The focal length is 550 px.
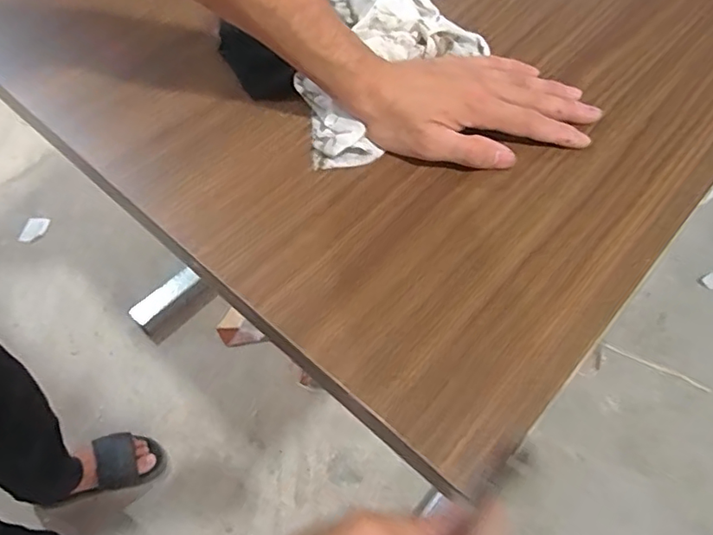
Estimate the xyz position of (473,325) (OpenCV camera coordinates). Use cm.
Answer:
(7.4, 3.6, 34.4)

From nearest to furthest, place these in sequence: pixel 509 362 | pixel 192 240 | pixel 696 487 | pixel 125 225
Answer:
pixel 509 362 < pixel 192 240 < pixel 696 487 < pixel 125 225

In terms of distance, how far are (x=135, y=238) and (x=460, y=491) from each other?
1.355 meters

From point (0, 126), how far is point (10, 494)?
47.22 inches

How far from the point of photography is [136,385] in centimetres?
123.9

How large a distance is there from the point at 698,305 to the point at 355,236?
1214mm

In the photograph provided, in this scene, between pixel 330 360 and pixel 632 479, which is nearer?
pixel 330 360

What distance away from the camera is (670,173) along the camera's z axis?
0.404m

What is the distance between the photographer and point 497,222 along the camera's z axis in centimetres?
38.2

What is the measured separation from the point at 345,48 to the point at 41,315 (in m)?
1.253

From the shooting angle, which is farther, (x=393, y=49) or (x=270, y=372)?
(x=270, y=372)

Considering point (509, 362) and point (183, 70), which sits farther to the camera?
point (183, 70)

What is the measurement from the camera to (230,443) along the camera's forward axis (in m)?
1.162

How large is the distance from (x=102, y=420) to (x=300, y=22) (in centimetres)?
109.9

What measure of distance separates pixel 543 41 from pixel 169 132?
34.4 centimetres

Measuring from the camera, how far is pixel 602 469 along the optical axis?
42.29 inches

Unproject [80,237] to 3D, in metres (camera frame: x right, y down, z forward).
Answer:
(-0.728, -0.079, 1.479)

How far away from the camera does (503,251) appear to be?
369mm

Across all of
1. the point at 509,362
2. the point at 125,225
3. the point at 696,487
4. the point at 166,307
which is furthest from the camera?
the point at 125,225

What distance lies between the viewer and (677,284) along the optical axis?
4.324 ft

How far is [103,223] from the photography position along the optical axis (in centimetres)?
150.7

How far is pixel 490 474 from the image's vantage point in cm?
28.7

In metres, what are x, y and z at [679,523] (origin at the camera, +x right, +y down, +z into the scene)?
(0.609, 0.481, 1.022)
